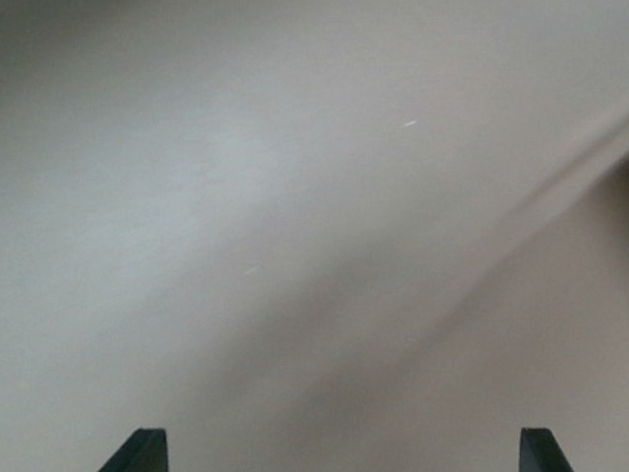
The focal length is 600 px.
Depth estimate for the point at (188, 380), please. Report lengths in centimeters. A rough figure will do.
Roughly 44 cm.
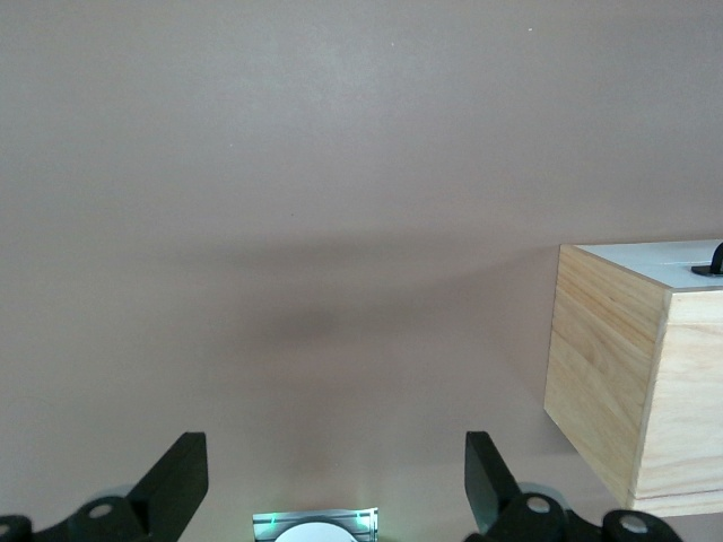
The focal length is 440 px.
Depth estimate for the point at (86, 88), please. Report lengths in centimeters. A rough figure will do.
Roughly 49 cm.
